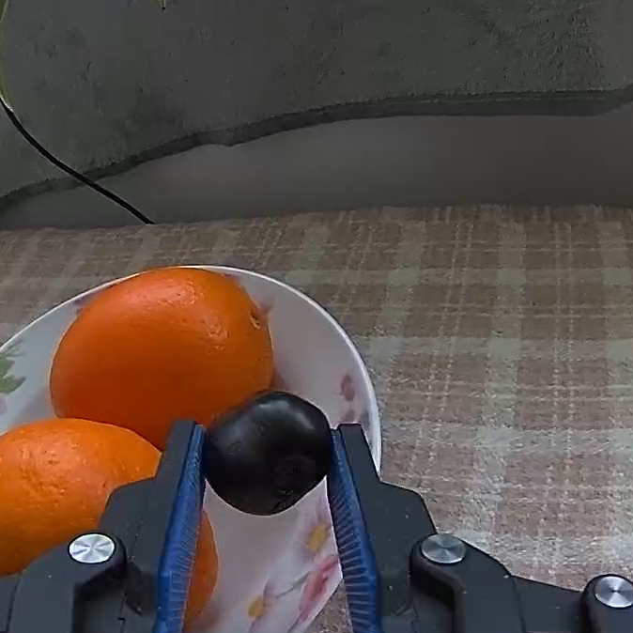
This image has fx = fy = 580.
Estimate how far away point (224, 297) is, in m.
0.176
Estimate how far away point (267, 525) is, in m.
0.166
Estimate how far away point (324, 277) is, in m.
0.260
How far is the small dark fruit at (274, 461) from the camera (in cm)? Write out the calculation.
Real span ≈ 2.4 cm
Edges: (240, 406), (298, 500)
Span in the image = sqrt((298 - 240)^2 + (500 - 406)^2) = 110 px
Depth = focal length * real span / span in the image = 580 * 2.4 / 110 = 12.7 cm
